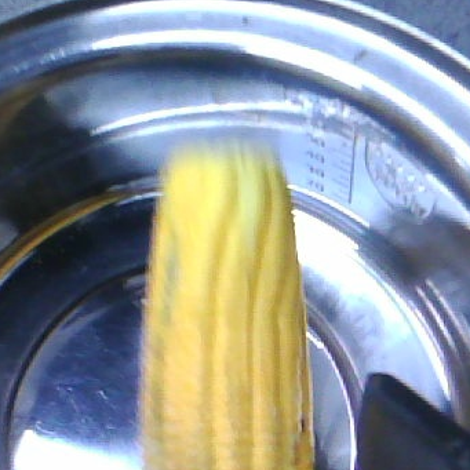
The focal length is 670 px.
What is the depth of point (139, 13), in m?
0.214
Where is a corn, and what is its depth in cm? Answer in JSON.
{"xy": [225, 389], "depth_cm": 15.1}
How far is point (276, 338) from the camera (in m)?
0.156
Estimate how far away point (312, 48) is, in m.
0.195
